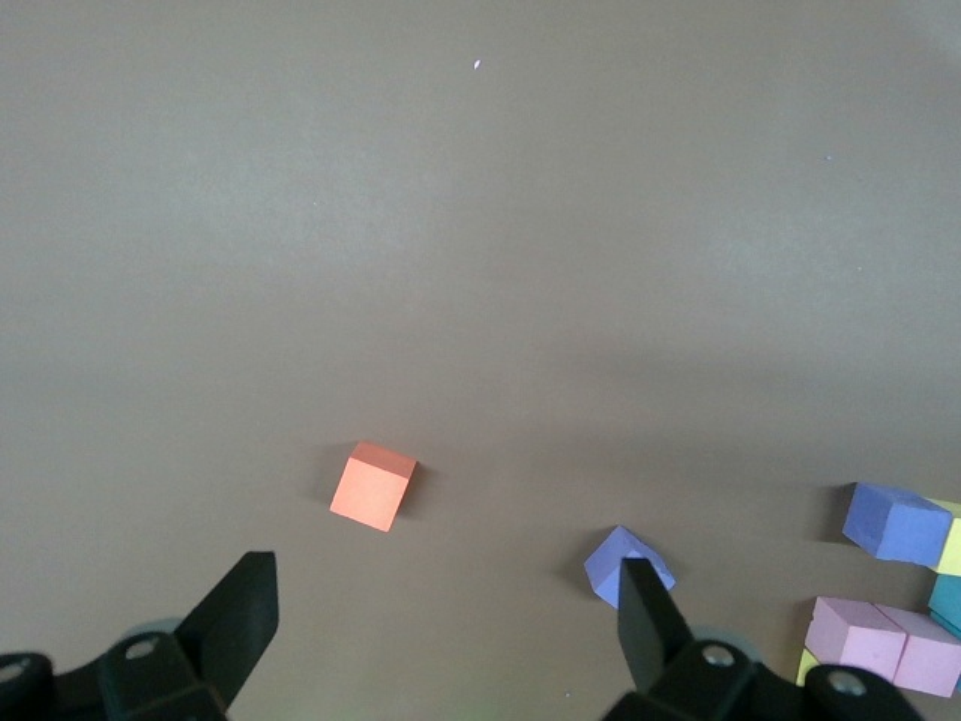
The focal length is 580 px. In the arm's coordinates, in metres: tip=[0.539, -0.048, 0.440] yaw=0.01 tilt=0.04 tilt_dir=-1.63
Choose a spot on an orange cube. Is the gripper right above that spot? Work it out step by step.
Orange cube: at (376, 479)
Going straight down, the gripper lands at: (476, 372)
Gap right in the image ≈ -0.099 m
Gap up in the image ≈ -0.096 m
Image right, in the arm's axes = (cos(yaw), sin(yaw)) = (cos(0.01), sin(0.01)) = (1.000, 0.010)
Image up, in the arm's axes = (-sin(yaw), cos(yaw)) = (-0.010, 1.000)
Move = gap right × image right + gap up × image up = -0.099 × (1.000, 0.010) + (-0.096) × (-0.010, 1.000) = (-0.098, -0.097) m
Target = tip + move = (0.539, -0.048) + (-0.098, -0.097) = (0.441, -0.145) m
Distance to move = √((-0.098)² + (-0.097)²) = 0.138 m
Lined up (within 0.02 m)? 0.138 ≥ 0.02, so no
